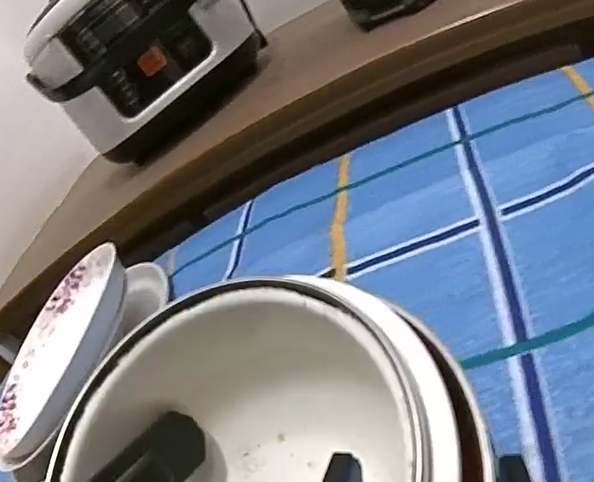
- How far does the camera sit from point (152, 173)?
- 47.7 centimeters
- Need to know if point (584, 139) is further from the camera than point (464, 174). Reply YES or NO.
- NO
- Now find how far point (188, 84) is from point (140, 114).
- 5.3 centimeters
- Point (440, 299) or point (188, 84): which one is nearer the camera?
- point (440, 299)
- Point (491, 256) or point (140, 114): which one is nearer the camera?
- point (491, 256)
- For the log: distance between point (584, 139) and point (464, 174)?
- 6.6 centimeters
